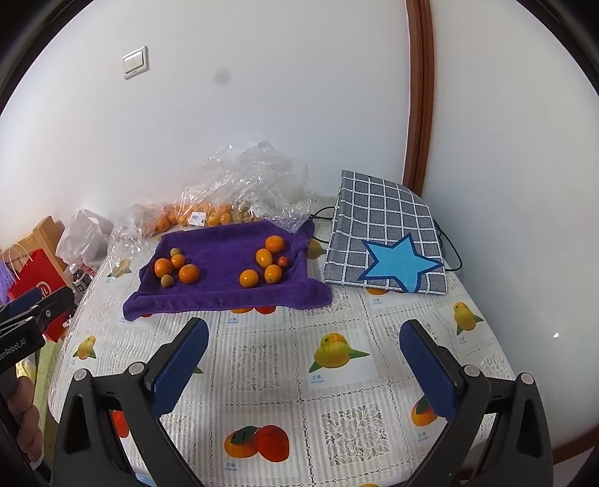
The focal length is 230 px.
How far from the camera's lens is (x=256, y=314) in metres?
0.37

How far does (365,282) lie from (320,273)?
0.09 metres

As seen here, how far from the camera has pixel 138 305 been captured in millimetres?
346

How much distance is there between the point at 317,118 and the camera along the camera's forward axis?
55.2 centimetres

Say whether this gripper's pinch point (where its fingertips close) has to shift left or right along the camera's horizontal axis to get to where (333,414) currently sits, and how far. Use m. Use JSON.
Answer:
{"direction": "right", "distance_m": 0.037}

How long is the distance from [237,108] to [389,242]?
509mm

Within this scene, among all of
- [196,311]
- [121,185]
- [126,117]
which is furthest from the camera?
[121,185]

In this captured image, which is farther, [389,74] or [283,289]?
[389,74]

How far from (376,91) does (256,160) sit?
1.284 feet

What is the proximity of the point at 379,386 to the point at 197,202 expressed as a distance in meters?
0.60

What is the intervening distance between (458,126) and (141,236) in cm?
85.4

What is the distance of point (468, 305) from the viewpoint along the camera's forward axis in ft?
1.15

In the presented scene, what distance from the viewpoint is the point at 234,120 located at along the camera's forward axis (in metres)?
0.53

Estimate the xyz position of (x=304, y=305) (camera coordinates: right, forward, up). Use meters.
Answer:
(0.002, 0.370, -0.082)

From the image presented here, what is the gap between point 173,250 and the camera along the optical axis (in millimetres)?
470

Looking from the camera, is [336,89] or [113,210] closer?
[336,89]

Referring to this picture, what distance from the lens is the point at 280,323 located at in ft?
1.17

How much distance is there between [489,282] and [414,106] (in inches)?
20.18

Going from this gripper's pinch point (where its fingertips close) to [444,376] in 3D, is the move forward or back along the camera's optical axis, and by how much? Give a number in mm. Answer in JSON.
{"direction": "back", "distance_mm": 65}

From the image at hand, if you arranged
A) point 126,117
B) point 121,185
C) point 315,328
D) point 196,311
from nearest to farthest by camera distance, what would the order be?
point 315,328
point 196,311
point 126,117
point 121,185

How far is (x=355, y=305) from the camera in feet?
1.23

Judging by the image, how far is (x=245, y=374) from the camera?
11.36 inches

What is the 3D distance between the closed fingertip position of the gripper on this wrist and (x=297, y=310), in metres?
0.25

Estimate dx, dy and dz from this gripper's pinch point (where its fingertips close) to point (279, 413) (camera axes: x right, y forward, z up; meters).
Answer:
(-0.032, 0.116, -0.166)

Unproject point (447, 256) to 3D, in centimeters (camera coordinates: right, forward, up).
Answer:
(39.2, 54.5, -0.4)

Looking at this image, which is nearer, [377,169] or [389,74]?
[389,74]

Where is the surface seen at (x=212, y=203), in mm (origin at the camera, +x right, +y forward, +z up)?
(-247, 586, 140)
